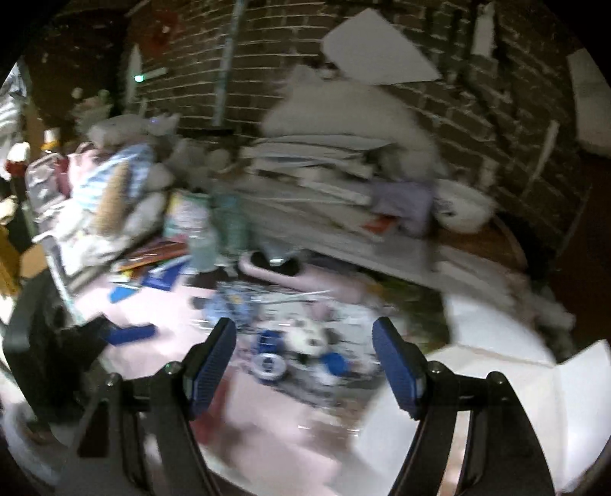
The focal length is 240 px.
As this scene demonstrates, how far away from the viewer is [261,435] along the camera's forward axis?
18.8 centimetres

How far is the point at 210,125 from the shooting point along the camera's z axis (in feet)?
2.39

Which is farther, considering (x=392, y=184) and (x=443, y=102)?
(x=443, y=102)

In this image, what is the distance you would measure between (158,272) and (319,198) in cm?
29.4

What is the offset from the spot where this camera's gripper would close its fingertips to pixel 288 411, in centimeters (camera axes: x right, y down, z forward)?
(-1.9, 13.1, 8.8)

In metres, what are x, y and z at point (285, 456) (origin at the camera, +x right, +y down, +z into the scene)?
(-0.020, 0.201, 0.173)

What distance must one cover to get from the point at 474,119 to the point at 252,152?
55.2 centimetres

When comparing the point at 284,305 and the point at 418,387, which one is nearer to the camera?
the point at 418,387

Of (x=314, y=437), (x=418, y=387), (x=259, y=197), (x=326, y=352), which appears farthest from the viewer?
(x=259, y=197)

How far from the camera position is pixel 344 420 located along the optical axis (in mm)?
198

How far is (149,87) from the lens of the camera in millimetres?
725

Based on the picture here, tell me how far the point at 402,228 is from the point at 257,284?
25.6 cm

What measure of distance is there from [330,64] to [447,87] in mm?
315

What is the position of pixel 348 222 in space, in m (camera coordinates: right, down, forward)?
(0.065, -0.055, 0.348)

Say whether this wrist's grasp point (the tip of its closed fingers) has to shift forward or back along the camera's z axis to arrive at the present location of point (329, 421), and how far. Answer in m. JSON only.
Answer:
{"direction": "forward", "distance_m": 0.070}

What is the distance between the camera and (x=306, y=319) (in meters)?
0.29

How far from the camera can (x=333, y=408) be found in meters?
0.21

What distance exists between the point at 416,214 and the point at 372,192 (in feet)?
0.26

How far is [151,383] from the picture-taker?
0.06m

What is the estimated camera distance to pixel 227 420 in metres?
0.19

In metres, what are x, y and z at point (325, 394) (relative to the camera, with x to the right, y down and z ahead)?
(0.024, 0.159, 0.239)

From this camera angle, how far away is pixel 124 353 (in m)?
0.21

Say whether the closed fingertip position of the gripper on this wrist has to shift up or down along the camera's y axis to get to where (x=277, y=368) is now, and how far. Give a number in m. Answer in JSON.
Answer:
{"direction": "down", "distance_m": 0.083}

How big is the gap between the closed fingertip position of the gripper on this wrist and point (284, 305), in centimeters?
21.6

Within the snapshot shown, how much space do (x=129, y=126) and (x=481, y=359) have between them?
0.82 metres

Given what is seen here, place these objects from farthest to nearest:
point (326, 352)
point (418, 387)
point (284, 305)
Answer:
point (284, 305), point (326, 352), point (418, 387)

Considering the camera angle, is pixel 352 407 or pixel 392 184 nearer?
pixel 352 407
